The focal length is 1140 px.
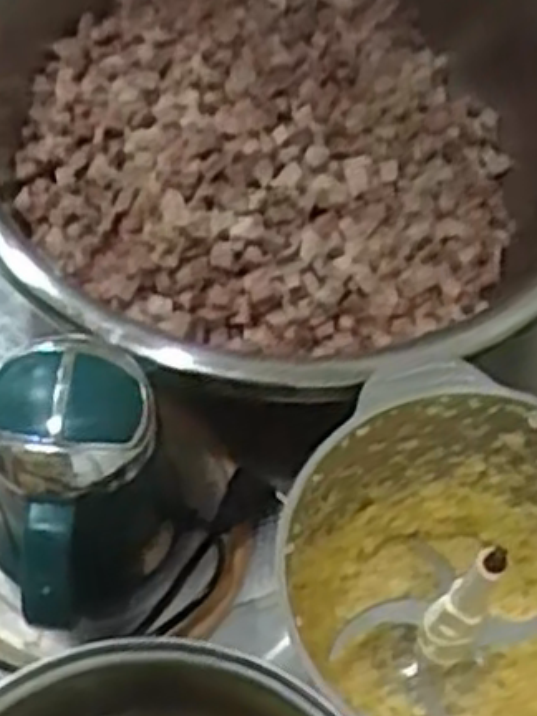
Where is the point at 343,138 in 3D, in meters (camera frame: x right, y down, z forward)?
(0.044, -0.129, 0.694)

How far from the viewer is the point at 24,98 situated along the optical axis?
29.23 inches

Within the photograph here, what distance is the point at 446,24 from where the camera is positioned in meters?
0.825

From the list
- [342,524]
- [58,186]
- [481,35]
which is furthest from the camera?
[481,35]

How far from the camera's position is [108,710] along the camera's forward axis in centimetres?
55.9

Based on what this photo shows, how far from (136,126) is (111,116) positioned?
1.6 cm

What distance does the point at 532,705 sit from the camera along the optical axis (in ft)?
1.949

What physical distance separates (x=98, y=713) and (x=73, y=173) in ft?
1.054

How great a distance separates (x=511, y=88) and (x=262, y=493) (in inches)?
13.15

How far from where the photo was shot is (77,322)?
578mm

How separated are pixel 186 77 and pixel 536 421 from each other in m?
0.300

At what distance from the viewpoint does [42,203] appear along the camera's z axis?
0.696m

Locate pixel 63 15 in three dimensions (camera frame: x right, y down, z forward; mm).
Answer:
(-126, -209, 724)

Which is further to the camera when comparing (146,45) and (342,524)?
(146,45)

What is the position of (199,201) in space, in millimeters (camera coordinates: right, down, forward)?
(-40, -90, 674)

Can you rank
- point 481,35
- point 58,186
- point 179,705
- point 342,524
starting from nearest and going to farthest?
point 179,705
point 342,524
point 58,186
point 481,35

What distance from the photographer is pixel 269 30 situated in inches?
28.21

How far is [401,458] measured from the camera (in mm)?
601

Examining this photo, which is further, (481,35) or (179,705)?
(481,35)

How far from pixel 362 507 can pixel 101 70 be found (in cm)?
31.7

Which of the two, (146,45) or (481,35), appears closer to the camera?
(146,45)

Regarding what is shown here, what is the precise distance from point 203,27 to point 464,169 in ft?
0.613

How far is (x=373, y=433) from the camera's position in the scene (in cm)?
56.2
